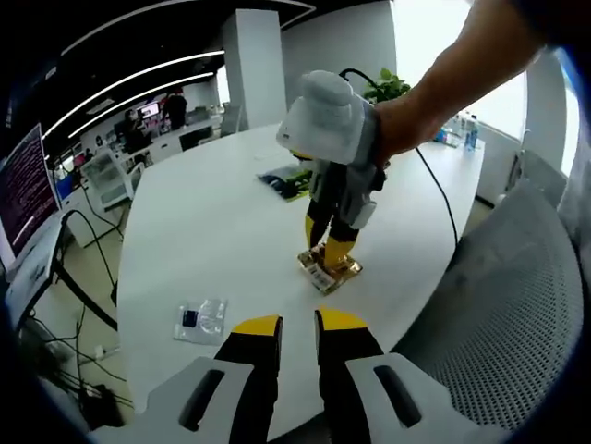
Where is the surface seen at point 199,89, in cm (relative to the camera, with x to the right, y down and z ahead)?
(-297.0, -393.6, 427.2)

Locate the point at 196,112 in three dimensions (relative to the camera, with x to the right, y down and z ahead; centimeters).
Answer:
(-187.6, -199.8, 281.4)

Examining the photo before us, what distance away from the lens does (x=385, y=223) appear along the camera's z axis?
0.302 meters

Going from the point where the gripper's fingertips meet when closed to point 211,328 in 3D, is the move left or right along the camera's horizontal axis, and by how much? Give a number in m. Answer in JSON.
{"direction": "left", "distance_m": 0.096}

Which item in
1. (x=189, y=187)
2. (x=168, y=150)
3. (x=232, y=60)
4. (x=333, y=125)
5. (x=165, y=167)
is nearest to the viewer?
(x=333, y=125)

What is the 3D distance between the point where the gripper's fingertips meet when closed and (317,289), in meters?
0.101

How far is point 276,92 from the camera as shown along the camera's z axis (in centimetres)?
259.0

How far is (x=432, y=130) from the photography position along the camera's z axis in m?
0.142

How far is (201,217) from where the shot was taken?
1.168 ft

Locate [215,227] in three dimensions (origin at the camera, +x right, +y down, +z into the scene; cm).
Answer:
(-14.9, 0.9, 32.8)

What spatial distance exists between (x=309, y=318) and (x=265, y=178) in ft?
1.147

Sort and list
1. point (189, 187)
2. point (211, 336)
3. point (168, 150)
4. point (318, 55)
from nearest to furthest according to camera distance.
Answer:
point (211, 336), point (189, 187), point (168, 150), point (318, 55)

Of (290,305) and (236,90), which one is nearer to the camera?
(290,305)

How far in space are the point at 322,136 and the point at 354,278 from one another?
167 mm

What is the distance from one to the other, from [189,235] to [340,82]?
328 millimetres

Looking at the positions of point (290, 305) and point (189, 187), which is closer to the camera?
point (290, 305)

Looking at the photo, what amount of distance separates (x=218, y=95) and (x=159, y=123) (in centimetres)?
207.3

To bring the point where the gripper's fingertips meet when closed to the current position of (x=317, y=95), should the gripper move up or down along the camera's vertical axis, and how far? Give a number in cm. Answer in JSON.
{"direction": "up", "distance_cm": 13.5}

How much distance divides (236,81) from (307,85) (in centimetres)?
315.8

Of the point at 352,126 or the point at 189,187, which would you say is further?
the point at 189,187

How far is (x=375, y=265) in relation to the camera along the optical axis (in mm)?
237

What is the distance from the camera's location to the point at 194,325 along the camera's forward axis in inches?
7.14

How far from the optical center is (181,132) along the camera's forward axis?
198.4 centimetres

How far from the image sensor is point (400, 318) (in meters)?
0.173

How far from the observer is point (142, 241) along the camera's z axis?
0.308 meters

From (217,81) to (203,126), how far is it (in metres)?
3.949

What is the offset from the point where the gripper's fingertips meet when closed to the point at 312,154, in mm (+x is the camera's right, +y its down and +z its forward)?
(13, -103, 22)
